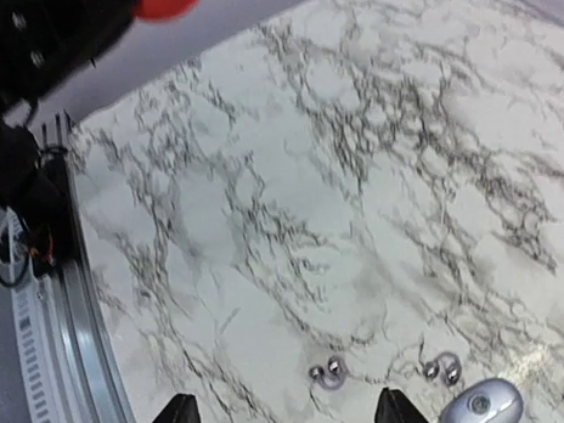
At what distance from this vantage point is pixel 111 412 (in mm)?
339

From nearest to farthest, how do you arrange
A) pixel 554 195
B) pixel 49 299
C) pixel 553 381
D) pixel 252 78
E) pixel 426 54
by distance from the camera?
pixel 553 381 → pixel 554 195 → pixel 49 299 → pixel 426 54 → pixel 252 78

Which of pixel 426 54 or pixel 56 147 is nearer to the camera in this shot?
pixel 426 54

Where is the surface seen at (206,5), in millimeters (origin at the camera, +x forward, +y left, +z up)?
(621, 125, 335)

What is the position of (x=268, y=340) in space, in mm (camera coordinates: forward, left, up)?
(348, 12, -111)

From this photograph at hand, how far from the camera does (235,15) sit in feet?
2.157

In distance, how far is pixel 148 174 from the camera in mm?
494

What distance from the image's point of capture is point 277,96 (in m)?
0.513

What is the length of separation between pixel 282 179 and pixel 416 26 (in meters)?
0.312

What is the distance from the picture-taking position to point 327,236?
0.389 meters

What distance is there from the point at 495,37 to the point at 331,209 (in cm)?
34.8

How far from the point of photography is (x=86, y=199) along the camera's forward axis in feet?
1.638

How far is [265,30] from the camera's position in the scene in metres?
0.608

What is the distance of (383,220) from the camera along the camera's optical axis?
38.4 cm

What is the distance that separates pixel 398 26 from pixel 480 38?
0.393 ft

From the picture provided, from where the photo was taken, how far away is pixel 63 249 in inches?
18.11

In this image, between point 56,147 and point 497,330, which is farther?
point 56,147

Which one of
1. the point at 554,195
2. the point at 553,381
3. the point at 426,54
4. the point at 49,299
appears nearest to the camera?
the point at 553,381

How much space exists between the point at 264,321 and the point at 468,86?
0.351m

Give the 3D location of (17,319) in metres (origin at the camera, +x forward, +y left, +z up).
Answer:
(0.423, 0.316, -0.130)

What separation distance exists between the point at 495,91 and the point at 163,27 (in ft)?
1.646

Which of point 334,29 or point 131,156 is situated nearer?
point 131,156

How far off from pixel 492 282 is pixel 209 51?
1.682 ft
